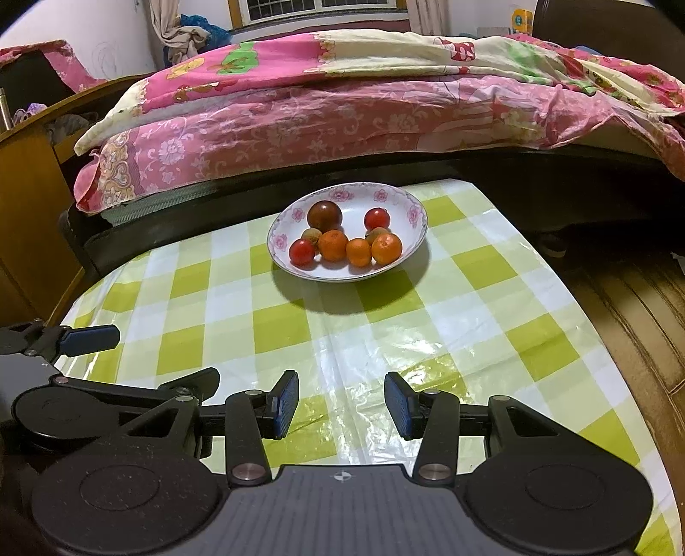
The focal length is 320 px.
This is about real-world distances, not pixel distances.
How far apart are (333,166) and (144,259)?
0.318 meters

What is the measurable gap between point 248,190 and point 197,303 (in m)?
0.179

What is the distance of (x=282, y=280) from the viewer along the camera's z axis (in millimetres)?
349

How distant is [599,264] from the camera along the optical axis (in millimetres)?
673

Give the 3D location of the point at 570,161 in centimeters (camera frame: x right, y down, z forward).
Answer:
(41.1, -25.6, 42.6)

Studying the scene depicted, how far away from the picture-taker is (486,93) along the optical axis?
355 millimetres

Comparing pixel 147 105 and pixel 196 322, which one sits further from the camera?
pixel 147 105

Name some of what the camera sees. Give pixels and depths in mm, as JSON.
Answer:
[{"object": "white floral plate", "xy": [410, 214], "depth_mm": 360}, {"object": "dark brown fruit", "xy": [324, 215], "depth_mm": 360}, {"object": "pink floral quilt", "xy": [343, 107], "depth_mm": 362}]

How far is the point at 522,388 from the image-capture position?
219 mm

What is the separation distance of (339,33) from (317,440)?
57.3 cm

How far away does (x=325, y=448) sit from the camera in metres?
0.218

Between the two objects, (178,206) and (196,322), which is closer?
(196,322)

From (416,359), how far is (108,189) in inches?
19.38

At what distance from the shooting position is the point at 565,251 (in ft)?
2.351

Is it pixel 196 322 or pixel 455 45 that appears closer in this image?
pixel 196 322

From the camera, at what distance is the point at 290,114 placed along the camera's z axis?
36.3 centimetres

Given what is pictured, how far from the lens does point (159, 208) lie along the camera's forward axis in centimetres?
42.5

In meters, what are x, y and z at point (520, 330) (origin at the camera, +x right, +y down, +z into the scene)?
(0.159, 0.026, 0.255)
